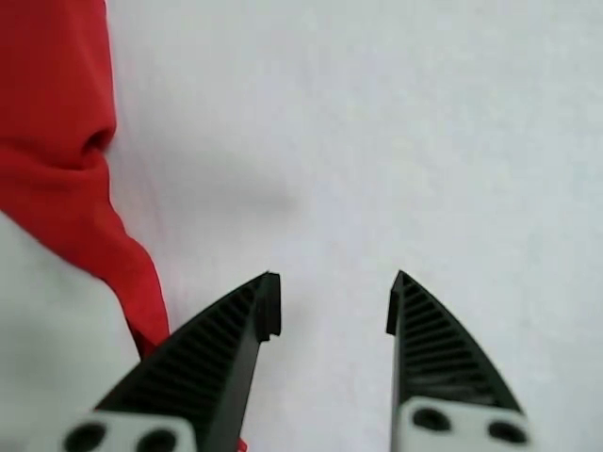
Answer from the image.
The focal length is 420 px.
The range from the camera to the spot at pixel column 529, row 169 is 16.0cm.
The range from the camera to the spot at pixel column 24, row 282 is 12.8cm.
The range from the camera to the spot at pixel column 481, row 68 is 15.3cm.
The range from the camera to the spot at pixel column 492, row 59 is 15.2cm.
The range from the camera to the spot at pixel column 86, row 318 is 13.7cm.
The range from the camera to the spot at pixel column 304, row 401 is 18.5cm.
